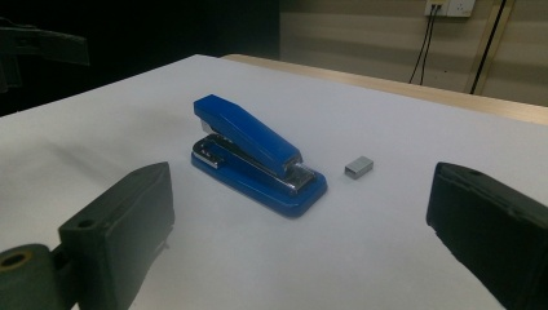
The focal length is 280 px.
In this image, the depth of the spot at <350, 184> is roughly 235 mm.
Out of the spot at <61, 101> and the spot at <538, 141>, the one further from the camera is the spot at <61, 101>.
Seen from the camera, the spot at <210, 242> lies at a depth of 196 mm.
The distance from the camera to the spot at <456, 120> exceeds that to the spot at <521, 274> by 242 mm.
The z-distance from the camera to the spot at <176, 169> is 271 mm.
